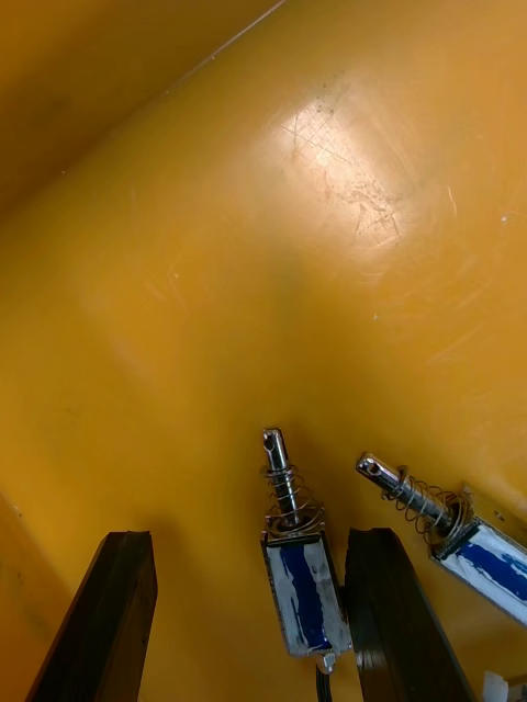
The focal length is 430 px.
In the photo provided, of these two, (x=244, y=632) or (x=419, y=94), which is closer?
(x=419, y=94)

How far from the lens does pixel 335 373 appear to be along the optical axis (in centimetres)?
10.2

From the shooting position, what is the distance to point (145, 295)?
0.343 feet

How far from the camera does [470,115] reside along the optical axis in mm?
90

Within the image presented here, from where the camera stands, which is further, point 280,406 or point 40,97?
point 280,406

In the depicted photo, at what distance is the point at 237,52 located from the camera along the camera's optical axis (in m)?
0.094

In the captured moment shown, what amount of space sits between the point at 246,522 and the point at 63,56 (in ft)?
0.351

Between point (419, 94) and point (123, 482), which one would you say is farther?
point (123, 482)

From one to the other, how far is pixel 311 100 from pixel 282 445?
3.10 inches

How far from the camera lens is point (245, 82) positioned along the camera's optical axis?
3.73 inches

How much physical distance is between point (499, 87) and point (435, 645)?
10.7cm

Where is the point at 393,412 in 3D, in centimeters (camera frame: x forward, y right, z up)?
(10.1, 3.3, -1.7)

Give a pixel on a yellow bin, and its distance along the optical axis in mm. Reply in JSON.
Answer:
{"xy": [219, 274], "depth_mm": 102}

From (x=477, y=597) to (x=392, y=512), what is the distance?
0.030 m

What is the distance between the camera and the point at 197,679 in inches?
4.65

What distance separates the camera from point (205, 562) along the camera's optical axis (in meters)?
0.113

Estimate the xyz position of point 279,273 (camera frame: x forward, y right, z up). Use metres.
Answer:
(0.100, 0.006, 0.015)

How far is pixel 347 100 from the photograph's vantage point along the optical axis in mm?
93
